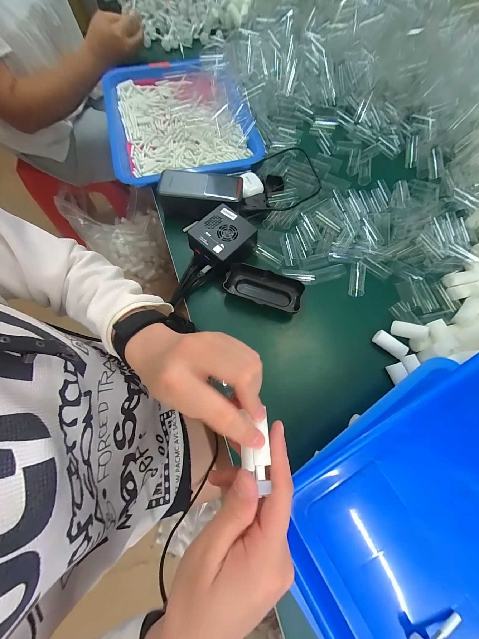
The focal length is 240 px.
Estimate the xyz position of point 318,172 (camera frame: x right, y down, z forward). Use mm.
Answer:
(142, -264, 430)

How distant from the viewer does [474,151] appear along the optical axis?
0.421 metres

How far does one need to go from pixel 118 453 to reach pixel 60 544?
12.0 cm

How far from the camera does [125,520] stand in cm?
32.4

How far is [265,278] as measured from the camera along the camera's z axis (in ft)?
1.163

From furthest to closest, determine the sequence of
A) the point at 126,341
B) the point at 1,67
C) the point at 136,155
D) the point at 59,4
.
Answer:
the point at 59,4 → the point at 1,67 → the point at 136,155 → the point at 126,341

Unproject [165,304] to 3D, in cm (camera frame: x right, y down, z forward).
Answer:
(-8.5, -1.7, 27.4)

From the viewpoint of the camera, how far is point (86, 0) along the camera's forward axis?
634mm

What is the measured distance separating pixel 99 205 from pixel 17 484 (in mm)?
1335

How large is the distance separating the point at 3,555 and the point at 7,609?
0.030m

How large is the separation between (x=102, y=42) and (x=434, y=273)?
80.5 cm

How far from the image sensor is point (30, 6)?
1.571ft

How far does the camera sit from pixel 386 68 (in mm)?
501

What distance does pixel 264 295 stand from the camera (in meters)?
0.365

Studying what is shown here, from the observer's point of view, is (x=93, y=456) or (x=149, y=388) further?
(x=93, y=456)

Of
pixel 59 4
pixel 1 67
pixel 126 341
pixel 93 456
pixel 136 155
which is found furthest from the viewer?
pixel 59 4

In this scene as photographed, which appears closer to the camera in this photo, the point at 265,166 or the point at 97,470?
the point at 97,470

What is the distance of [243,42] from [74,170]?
543 mm

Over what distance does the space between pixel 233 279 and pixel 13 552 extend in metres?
0.320

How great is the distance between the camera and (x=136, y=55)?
50.7cm

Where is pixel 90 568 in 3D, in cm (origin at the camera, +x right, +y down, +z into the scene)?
(-17.4, 29.1, 27.8)

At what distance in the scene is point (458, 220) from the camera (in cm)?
37.7

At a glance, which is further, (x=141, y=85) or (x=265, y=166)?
(x=141, y=85)
